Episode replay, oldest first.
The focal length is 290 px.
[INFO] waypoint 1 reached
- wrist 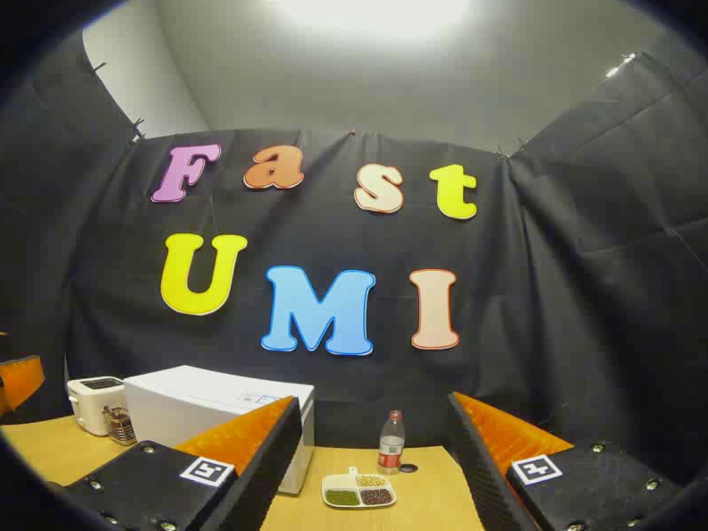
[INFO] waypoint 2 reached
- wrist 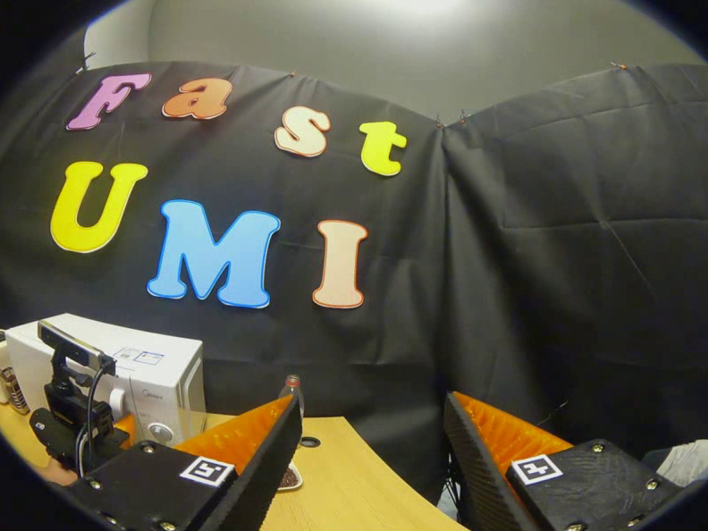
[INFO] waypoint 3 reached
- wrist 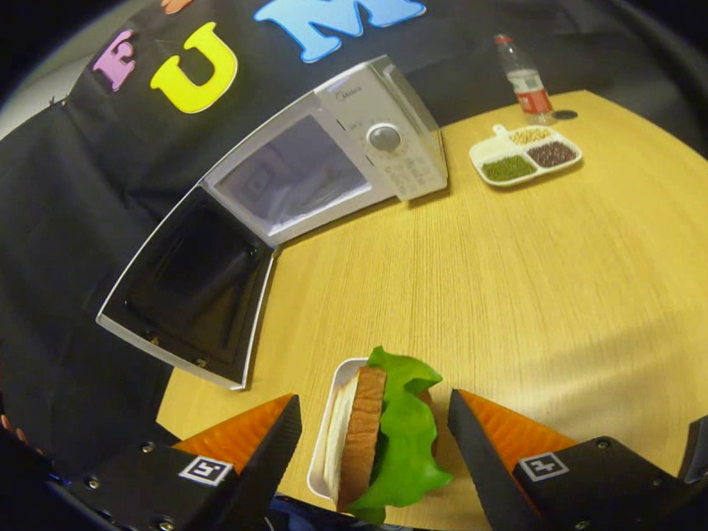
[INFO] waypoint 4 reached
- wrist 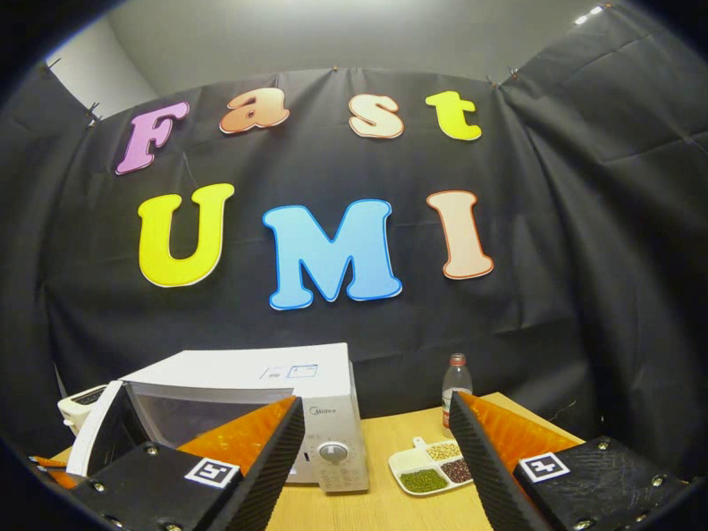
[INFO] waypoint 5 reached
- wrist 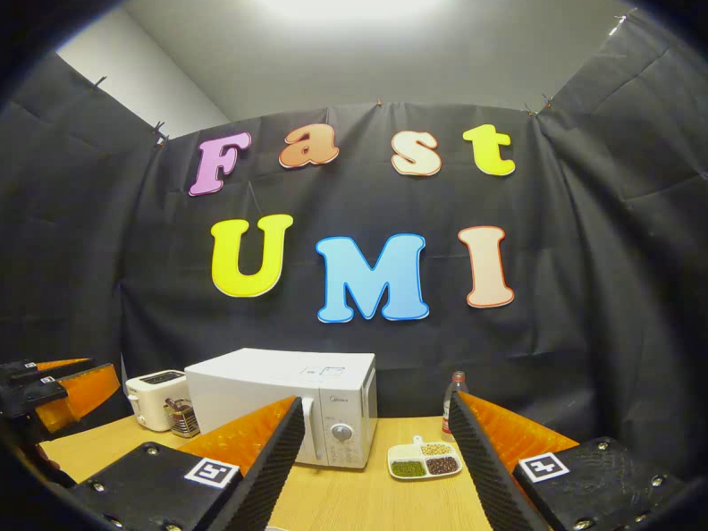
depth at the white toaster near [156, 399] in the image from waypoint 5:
53.5 cm.
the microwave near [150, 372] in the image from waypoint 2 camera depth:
35.9 cm.
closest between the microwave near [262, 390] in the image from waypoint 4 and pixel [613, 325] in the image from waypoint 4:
The microwave near [262, 390] in the image from waypoint 4.
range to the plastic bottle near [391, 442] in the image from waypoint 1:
56.8 cm.
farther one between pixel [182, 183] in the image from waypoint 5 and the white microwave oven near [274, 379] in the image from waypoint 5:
Pixel [182, 183] in the image from waypoint 5.
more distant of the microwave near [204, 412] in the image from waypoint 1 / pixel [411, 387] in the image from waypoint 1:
Pixel [411, 387] in the image from waypoint 1.
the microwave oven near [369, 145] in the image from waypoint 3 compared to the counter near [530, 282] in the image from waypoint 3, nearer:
The counter.
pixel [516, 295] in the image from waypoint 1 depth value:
85.2 cm.
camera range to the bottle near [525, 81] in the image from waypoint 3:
33.1 cm.
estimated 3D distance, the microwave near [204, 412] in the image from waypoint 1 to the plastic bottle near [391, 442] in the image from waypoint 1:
44.1 cm.
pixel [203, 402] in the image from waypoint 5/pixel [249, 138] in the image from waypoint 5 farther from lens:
Pixel [249, 138] in the image from waypoint 5.
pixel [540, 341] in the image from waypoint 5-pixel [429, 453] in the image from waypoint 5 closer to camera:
Pixel [429, 453] in the image from waypoint 5.
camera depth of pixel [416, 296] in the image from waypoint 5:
85.2 cm.
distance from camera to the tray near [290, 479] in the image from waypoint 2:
39.2 cm.
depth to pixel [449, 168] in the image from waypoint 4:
80.6 cm.
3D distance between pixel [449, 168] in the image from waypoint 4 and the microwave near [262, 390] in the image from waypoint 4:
82.3 cm.
